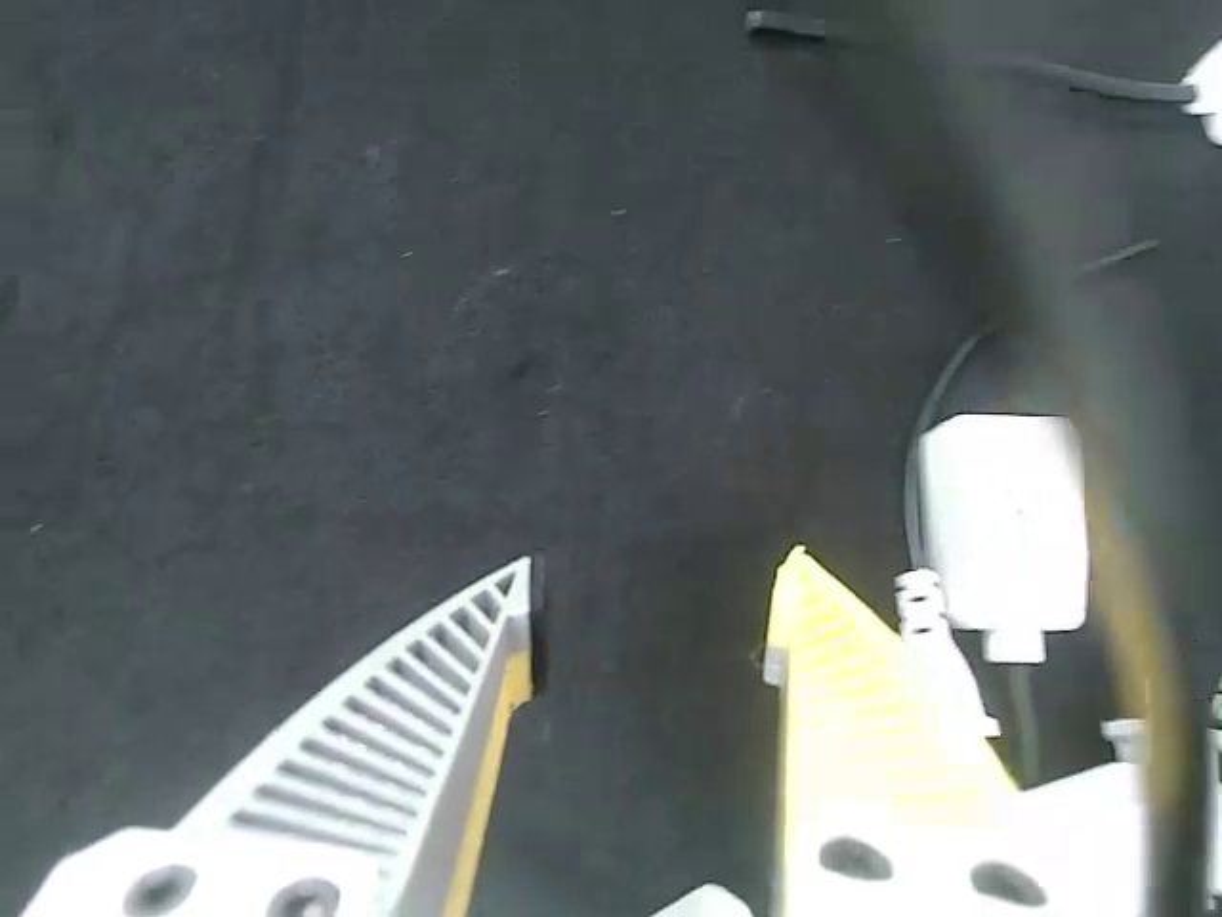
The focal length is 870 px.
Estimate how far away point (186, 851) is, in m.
0.072
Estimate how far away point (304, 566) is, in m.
0.196
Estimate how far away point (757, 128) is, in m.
0.238
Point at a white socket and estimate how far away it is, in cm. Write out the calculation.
Location: (1003, 518)
Endpoints: (999, 415), (1010, 663)
Apparent size = √((1010 − 999)² + (663 − 415)²) = 248 px
Actual size ≈ 5.6 cm
Distance = focal length × actual size / apparent size = 870 × 5.6 / 248 = 19.6 cm
